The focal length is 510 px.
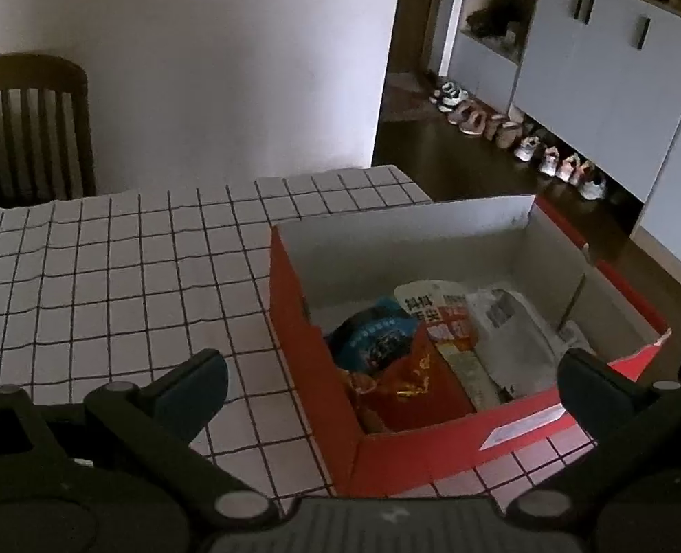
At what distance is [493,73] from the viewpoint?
2.591m

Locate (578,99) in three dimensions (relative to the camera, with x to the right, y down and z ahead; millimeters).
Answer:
(1076, -800, 2067)

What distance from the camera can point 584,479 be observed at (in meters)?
0.065

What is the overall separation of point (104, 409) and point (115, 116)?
1.227 meters

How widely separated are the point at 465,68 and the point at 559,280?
8.786ft

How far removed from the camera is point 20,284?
47.5 cm

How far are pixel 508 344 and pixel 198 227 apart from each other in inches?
14.33

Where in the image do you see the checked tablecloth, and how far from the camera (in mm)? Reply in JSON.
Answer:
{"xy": [77, 281], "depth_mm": 491}

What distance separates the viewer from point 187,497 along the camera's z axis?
6.6 cm

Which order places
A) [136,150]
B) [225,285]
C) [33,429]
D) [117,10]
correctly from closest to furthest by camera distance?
1. [33,429]
2. [225,285]
3. [117,10]
4. [136,150]

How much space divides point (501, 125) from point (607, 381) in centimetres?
261.9

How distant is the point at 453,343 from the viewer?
0.417m

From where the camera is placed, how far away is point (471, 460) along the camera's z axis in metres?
0.366

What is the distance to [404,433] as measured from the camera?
0.930 ft

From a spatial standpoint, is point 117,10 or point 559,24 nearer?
point 117,10

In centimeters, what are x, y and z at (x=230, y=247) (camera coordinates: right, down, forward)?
(-12.1, -3.0, 55.9)

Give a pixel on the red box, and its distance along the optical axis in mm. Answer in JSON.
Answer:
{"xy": [455, 443], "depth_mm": 321}

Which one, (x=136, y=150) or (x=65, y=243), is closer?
(x=65, y=243)

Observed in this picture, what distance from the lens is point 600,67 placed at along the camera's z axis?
1897 mm
